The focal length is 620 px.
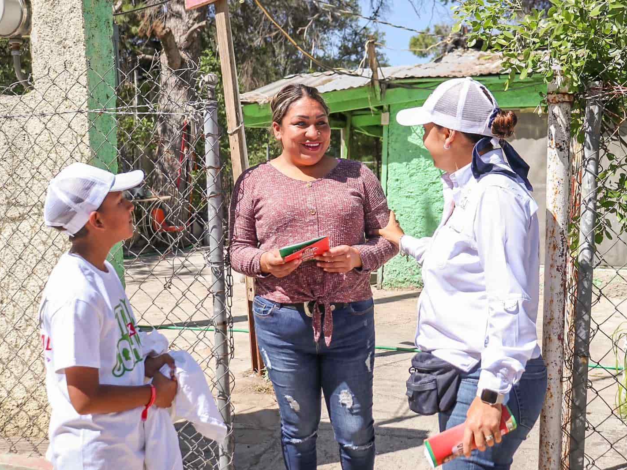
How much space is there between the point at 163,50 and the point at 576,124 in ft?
41.8

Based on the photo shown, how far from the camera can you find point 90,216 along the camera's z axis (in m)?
1.97

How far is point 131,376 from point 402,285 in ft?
24.9

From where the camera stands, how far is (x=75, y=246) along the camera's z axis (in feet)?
6.47

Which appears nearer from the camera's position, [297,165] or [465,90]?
[465,90]

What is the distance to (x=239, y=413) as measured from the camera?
14.2ft

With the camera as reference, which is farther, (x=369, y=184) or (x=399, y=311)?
(x=399, y=311)

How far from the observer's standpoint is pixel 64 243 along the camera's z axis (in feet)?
11.3

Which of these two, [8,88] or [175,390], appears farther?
[8,88]

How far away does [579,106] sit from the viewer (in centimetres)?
257

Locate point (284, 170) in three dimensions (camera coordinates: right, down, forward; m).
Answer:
(-0.12, -0.27, 2.65)

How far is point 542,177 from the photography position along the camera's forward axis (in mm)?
8655

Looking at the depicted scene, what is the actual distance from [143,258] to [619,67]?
12503mm

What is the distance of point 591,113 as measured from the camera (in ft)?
8.21

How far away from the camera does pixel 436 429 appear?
393 cm

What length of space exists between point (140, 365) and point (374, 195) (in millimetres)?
1213

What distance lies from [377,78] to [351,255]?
6437 millimetres

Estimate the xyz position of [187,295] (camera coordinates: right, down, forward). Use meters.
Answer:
(-2.02, 0.97, 9.97)

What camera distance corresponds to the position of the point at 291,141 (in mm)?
2599

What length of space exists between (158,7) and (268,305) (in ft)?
43.2

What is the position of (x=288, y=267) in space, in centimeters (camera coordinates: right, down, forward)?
(-10, 13, 243)

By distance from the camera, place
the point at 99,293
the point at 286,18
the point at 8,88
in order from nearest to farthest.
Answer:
the point at 99,293
the point at 8,88
the point at 286,18

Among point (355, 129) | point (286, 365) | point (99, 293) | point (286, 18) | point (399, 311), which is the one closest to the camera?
point (99, 293)
